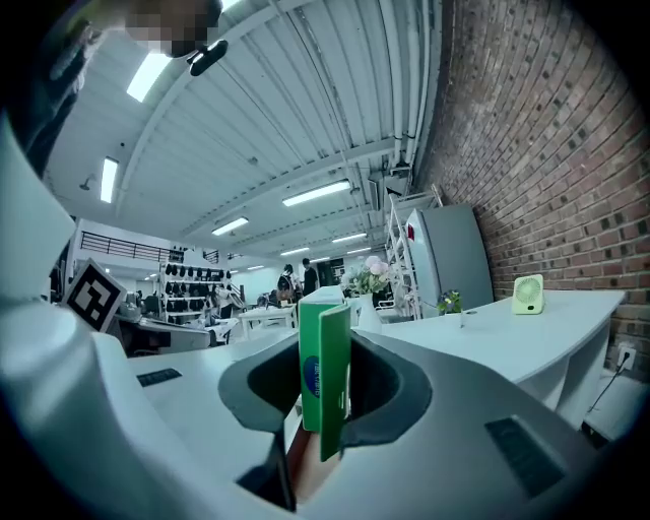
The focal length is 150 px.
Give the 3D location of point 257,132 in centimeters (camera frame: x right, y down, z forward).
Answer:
(-85.4, -154.0, 149.7)

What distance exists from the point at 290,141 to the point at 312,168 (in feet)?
1.677

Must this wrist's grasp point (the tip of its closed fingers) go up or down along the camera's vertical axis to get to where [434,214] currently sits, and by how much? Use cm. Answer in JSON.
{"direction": "up", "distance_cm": 40.8}

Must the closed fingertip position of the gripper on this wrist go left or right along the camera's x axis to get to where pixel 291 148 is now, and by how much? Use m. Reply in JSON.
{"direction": "left", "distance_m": 0.471}

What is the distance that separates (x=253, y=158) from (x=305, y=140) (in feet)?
2.614

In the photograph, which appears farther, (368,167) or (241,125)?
(368,167)

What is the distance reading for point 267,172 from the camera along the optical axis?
7.263ft

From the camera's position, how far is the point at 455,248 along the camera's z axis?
1.036 m

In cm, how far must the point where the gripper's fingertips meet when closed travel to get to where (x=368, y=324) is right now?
57.4

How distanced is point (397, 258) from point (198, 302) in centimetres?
469.3

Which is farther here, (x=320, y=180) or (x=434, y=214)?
(x=320, y=180)

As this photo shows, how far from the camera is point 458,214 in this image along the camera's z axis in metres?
1.046

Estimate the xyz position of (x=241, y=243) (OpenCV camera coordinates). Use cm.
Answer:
(-255.2, -40.5, 423.8)

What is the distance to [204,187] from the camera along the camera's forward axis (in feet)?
7.091

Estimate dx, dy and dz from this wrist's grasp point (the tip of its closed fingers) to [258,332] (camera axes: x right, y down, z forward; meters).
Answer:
(-0.772, 0.817, 1.462)

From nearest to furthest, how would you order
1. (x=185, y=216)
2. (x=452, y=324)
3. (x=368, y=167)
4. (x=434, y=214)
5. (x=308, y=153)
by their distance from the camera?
1. (x=452, y=324)
2. (x=434, y=214)
3. (x=308, y=153)
4. (x=368, y=167)
5. (x=185, y=216)

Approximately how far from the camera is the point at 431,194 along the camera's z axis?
5.326ft

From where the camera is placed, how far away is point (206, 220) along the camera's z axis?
9.654ft

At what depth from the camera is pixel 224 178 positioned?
6.897 ft

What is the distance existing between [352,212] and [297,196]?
1.761m

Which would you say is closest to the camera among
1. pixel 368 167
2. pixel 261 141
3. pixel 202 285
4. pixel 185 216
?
pixel 261 141

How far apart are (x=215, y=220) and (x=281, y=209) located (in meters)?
1.642

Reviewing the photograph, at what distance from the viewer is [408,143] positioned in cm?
146.6

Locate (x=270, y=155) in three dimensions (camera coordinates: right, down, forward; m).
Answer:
(-0.804, -1.455, 1.907)

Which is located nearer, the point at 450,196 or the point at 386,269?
the point at 386,269

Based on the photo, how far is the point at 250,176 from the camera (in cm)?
221.2

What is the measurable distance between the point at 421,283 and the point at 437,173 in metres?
1.355
